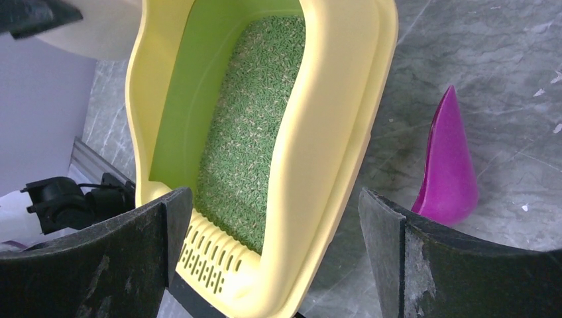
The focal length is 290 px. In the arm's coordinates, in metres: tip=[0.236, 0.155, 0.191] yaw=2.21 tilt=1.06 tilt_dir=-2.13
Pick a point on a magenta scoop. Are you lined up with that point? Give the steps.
Magenta scoop: pixel (445, 202)
Spot straight below the gripper: (348, 188)
Offset right in the image: about 0.066 m
Offset up in the image: about -0.010 m
Image right, in the arm's axes = (cos(yaw), sin(yaw)) = (cos(2.21), sin(2.21)) = (-0.597, 0.803)
Image up, in the arm's axes = (-sin(yaw), cos(yaw)) = (-0.803, -0.597)
Move = offset right * image right + offset up * image up = 0.066 * (-0.597, 0.803) + (-0.010) * (-0.803, -0.597) = (-0.031, 0.059) m
Goal = tip + move = (0.236, 0.155) + (-0.031, 0.059) = (0.205, 0.214) m
Length of the move = sqrt((-0.031)^2 + 0.059^2) = 0.067 m
Lined up (within 0.02 m)? 0.067 >= 0.02, so no
